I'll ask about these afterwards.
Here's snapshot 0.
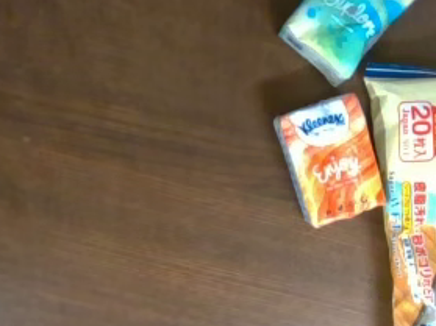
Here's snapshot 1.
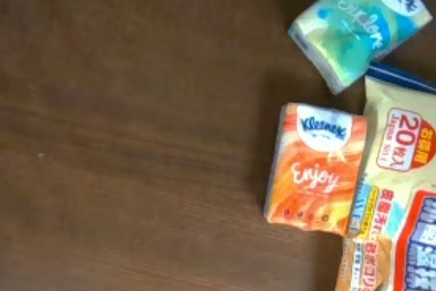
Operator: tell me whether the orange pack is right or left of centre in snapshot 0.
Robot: Right
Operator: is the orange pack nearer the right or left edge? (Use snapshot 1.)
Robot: Right
